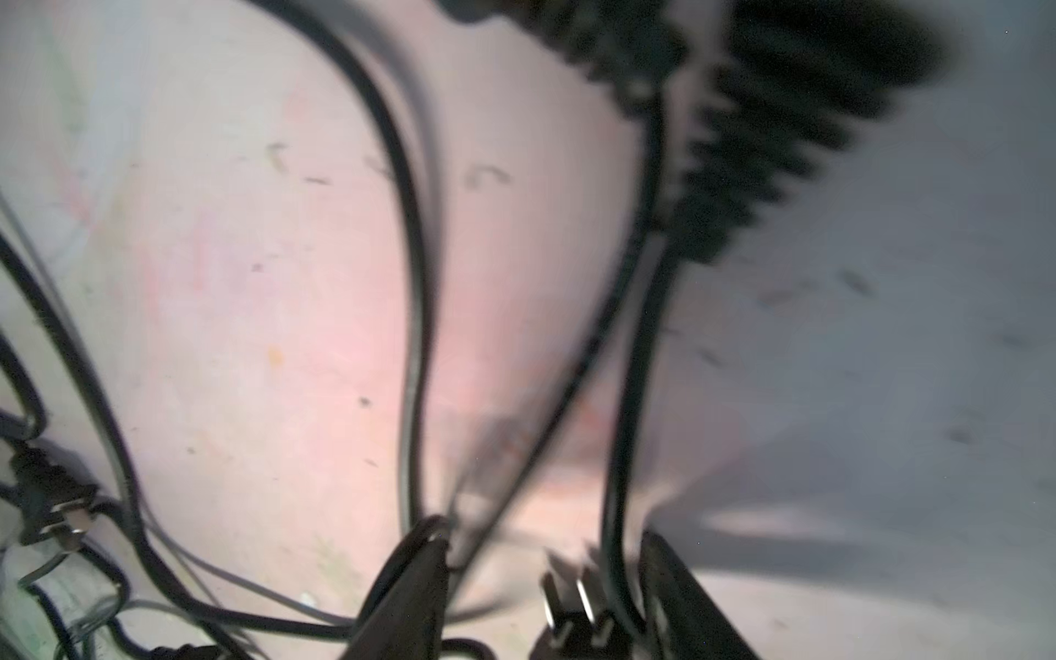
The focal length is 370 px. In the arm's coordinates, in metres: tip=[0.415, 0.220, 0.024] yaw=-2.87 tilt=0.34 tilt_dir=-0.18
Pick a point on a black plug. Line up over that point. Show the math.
Black plug: at (576, 612)
Going straight down, the gripper lands at: (542, 524)
Offset right in the image ≈ 0.010 m
Offset up in the image ≈ -0.026 m
Image right, in the arm's axes = (cos(yaw), sin(yaw)) = (cos(-2.87), sin(-2.87)) = (-0.963, -0.268)
Image up, in the arm's axes = (-sin(yaw), cos(yaw)) = (0.268, -0.963)
Move = offset right × image right + offset up × image up = 0.010 × (-0.963, -0.268) + (-0.026) × (0.268, -0.963) = (-0.017, 0.022) m
Target = tip + move = (0.415, 0.220) + (-0.017, 0.022) = (0.398, 0.242) m
Distance to move = √((-0.017)² + 0.022²) = 0.028 m
Already lined up (within 0.02 m)? 0.028 ≥ 0.02, so no
